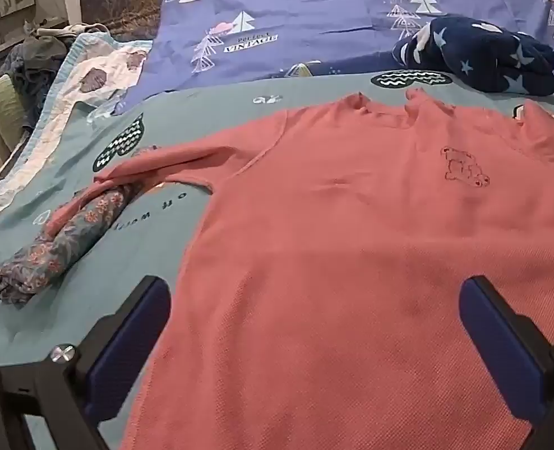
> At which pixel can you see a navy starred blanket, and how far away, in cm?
(480, 59), 43.0cm
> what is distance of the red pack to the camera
Not found
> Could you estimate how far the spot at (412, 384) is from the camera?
16.8cm
